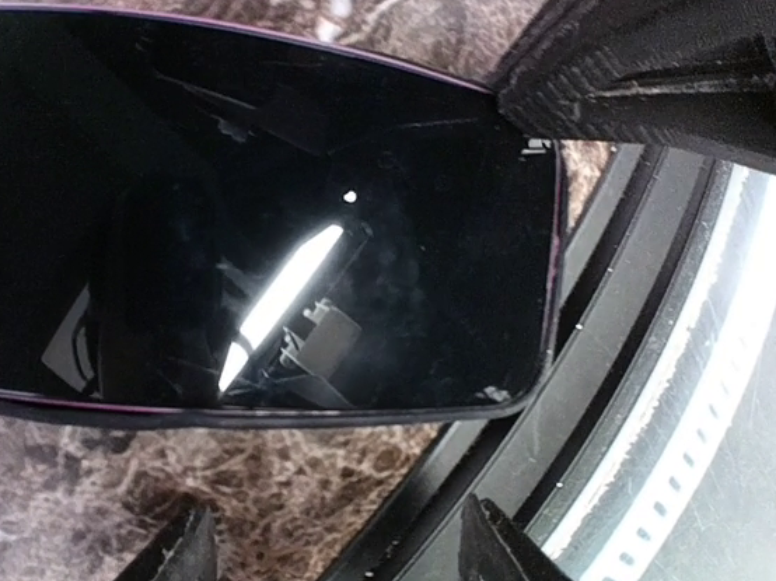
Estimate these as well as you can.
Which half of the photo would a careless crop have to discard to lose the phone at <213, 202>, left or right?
left
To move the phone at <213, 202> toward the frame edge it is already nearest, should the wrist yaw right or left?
right
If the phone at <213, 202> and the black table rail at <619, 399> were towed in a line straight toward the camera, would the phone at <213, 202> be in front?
yes
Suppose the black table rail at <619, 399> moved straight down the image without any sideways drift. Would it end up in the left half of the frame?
no
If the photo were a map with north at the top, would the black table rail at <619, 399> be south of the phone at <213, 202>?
yes
